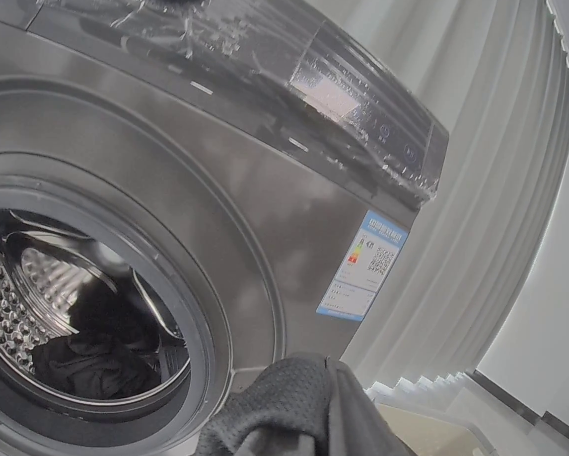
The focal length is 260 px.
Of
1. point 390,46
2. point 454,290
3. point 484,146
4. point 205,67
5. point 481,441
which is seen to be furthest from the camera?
point 454,290

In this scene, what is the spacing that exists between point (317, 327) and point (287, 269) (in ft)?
0.253

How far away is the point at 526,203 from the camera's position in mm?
1144

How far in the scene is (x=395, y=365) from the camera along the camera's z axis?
3.574ft

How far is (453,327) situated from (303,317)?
137.4cm

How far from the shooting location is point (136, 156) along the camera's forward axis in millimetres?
162

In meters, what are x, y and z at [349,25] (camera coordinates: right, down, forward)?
(0.165, -0.564, 0.584)

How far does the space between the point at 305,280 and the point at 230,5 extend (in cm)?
22.1

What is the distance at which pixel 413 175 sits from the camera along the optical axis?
0.220 meters

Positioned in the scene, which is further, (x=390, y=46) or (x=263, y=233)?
(x=390, y=46)

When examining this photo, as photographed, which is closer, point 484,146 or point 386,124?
point 386,124

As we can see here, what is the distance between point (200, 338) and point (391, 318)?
3.042 feet

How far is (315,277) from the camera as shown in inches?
8.94

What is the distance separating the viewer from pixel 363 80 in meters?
0.189

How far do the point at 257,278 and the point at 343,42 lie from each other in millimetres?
209

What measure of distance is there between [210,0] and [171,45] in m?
0.042

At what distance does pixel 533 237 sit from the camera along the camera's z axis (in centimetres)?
134.0

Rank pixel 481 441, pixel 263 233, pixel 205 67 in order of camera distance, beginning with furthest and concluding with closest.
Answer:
pixel 481 441 → pixel 263 233 → pixel 205 67

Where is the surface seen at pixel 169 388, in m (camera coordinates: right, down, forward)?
(-0.154, 0.206, 0.292)

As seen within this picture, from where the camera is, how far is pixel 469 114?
79.2cm

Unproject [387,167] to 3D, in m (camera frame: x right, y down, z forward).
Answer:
(0.088, -0.053, 0.208)

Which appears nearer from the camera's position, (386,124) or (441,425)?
(386,124)

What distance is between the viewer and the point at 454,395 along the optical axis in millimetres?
1299
